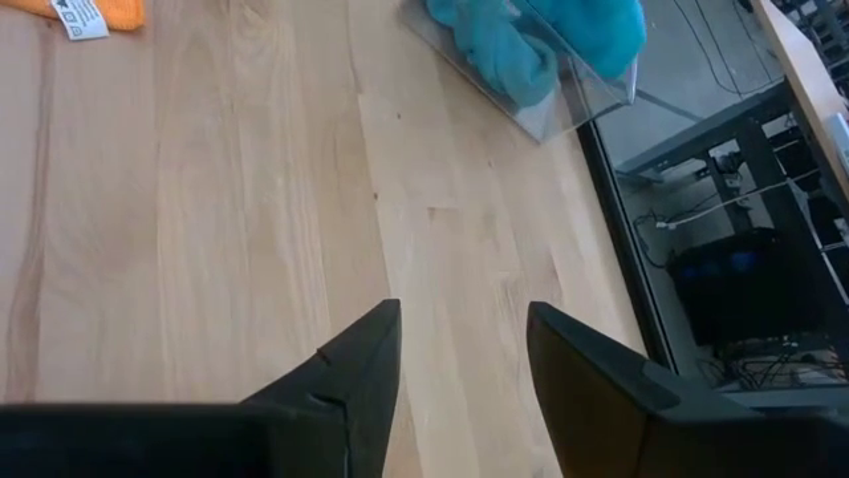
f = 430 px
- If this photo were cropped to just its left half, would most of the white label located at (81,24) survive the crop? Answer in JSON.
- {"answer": "yes"}
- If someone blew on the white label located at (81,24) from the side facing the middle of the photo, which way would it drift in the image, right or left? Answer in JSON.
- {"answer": "left"}
